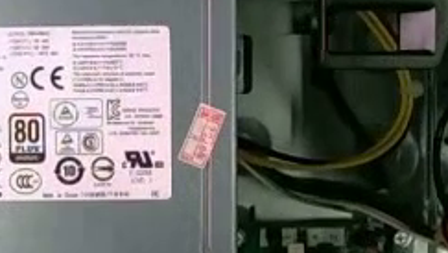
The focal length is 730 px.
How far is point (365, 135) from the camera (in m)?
0.33
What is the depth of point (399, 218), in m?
0.32
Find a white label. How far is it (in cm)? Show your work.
Pixel: (37, 113)
Endpoints: (11, 28), (11, 200)
Span in pixels = 200 - 28 = 172 px
Real span: about 4.2 cm
Distance = focal length * real span / span in pixels = 730 * 4.2 / 172 = 17.8 cm
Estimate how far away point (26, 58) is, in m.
0.18
